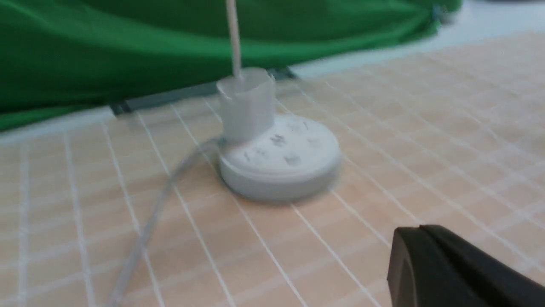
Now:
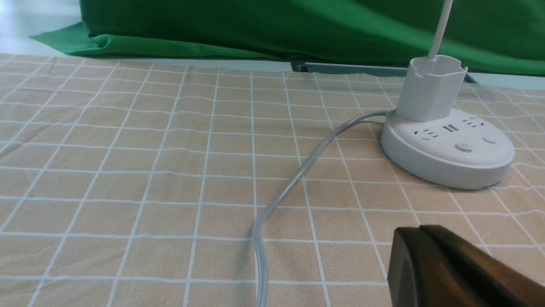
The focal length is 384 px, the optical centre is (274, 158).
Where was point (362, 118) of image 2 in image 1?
[196, 152]
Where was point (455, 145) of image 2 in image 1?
[284, 156]
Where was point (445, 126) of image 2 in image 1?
[272, 137]
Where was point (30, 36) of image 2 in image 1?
out of view
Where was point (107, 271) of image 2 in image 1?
out of view
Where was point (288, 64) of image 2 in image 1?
[107, 108]
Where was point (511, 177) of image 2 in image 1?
[343, 167]
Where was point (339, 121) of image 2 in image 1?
[174, 163]
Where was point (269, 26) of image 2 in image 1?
[68, 75]
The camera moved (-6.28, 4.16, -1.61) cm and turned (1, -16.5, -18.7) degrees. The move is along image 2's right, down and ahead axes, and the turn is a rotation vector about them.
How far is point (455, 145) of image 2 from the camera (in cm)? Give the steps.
Same point in image 1: (284, 156)
Lens distortion: small
Without the rotation = (284, 156) rotated by (-1, 16.5, 18.7) degrees = (396, 185)
Disparity in x = 396 - 455 = -59 px
Pixels from centre = 396 - 274 = 122 px
Depth = (focal length × move right - pixels from centre × move ahead) / disparity = (384 × (-6.28) - 122 × (-1.61)) / (-59) = (-2411.52 - (-196.42)) / (-59) = -2215.1 / (-59) = 37.5 cm
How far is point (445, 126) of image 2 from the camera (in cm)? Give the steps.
Same point in image 1: (272, 137)
Lens distortion: small
Without the rotation = (272, 137) rotated by (-1, 16.5, 18.7) degrees = (390, 162)
Disparity in x = 390 - 445 = -55 px
Pixels from centre = 390 - 274 = 116 px
Depth = (focal length × move right - pixels from centre × move ahead) / disparity = (384 × (-6.28) - 116 × (-1.61)) / (-55) = (-2411.52 - (-186.76)) / (-55) = -2224.76 / (-55) = 40.5 cm
